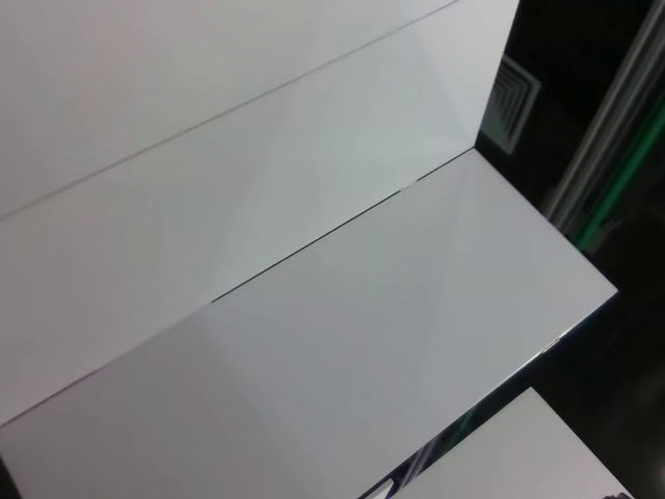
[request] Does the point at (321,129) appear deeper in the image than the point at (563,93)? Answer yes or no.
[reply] No
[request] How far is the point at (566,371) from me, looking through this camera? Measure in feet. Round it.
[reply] The estimated depth of the point at (566,371) from the camera is 12 ft.
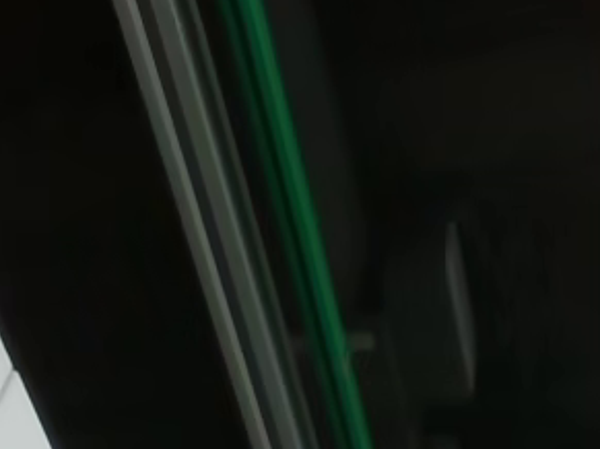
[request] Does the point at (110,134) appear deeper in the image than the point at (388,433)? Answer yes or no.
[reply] No
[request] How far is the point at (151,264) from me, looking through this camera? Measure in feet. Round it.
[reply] The estimated depth of the point at (151,264) from the camera is 9 ft.
